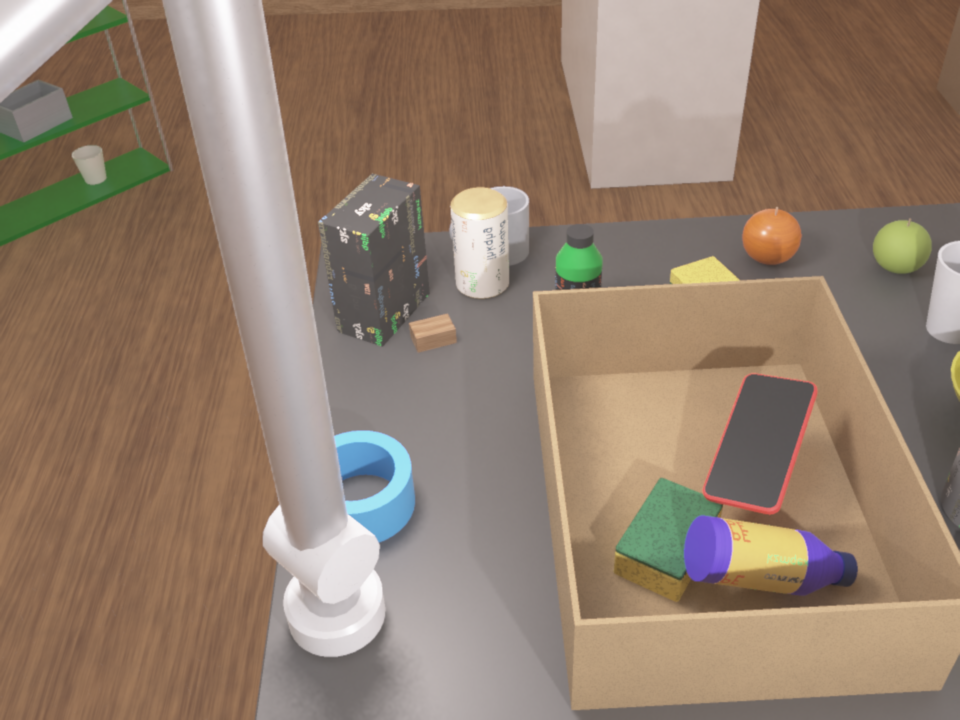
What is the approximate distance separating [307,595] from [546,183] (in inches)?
75.89

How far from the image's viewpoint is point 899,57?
10.099 ft

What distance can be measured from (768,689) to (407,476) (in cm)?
36.5

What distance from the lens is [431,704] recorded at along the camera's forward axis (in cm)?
81.4

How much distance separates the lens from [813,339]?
1.052 m

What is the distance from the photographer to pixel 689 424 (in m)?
1.037

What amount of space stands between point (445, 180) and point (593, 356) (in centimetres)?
164.4

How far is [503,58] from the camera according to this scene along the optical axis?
125.37 inches

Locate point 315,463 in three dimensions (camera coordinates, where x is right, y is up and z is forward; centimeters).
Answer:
(-11.9, -7.5, 72.1)

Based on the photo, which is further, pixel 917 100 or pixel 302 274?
pixel 917 100

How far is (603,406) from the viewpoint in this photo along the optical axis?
3.484 feet

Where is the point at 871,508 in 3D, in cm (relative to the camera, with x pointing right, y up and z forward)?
(36.2, -13.7, 91.8)

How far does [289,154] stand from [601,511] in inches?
81.30

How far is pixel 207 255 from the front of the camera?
242.4cm

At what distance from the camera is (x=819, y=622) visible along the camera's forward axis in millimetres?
735

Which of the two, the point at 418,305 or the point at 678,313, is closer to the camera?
the point at 678,313

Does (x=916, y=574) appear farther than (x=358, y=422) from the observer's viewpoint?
No

